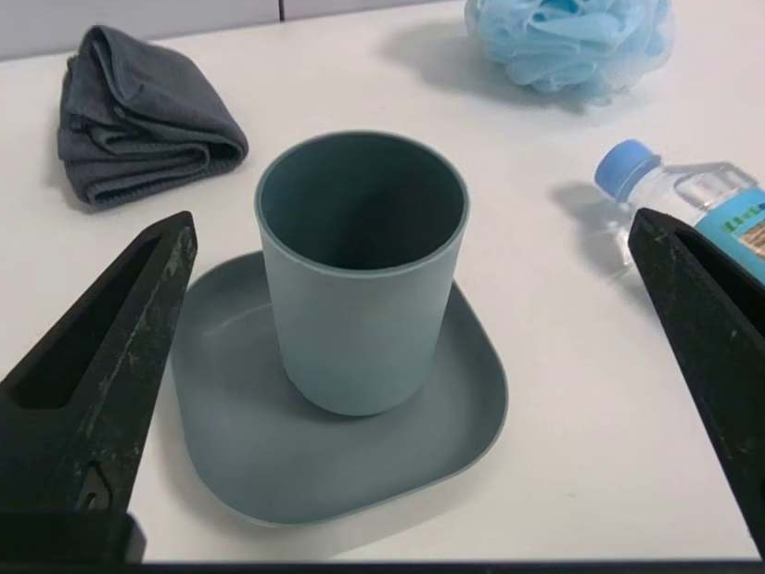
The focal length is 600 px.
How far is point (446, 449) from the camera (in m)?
0.247
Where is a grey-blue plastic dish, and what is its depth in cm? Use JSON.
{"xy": [344, 491], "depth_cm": 23.5}
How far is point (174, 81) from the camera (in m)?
0.363
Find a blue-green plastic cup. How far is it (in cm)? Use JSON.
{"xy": [363, 324], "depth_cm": 19.6}
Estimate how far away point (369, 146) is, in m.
0.227
